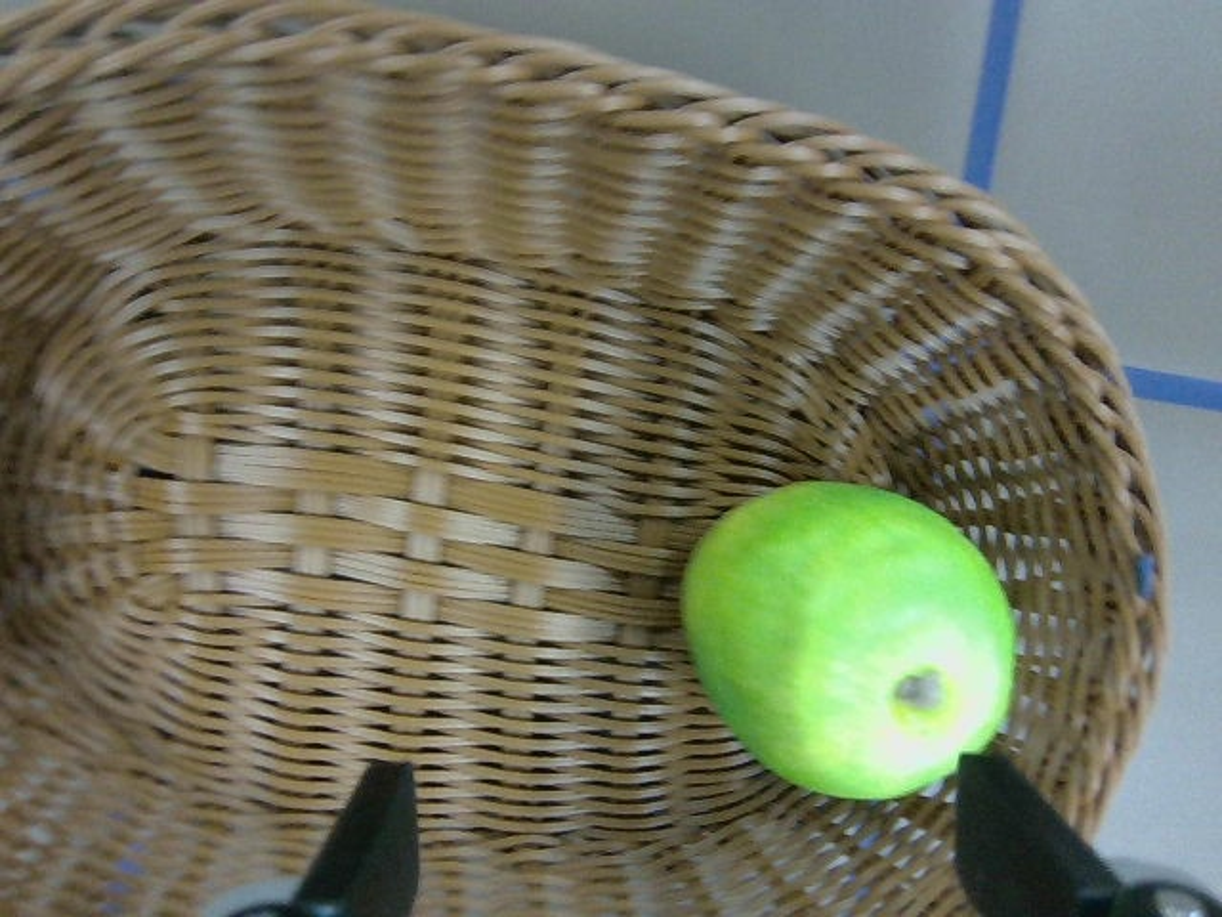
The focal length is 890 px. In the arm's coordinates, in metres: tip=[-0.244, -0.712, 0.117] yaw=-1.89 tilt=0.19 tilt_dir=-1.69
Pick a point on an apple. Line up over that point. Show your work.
Apple: pixel (852, 640)
Where the gripper would land: (590, 632)
Offset right in the image ~ 0.053 m
Offset up in the image ~ 0.010 m
Image right, in the arm's axes = (cos(yaw), sin(yaw)) = (cos(-1.89), sin(-1.89)) = (-0.314, -0.949)
Image up, in the arm's axes = (-sin(yaw), cos(yaw)) = (0.949, -0.314)
Move = offset right * image right + offset up * image up = 0.053 * (-0.314, -0.949) + 0.010 * (0.949, -0.314) = (-0.007, -0.053) m
New position = tip + move = (-0.244, -0.712) + (-0.007, -0.053) = (-0.251, -0.765) m
Distance to move = sqrt((-0.007)**2 + (-0.053)**2) = 0.053 m
Lined up before the move (within 0.02 m)? 0.053 >= 0.02, so no
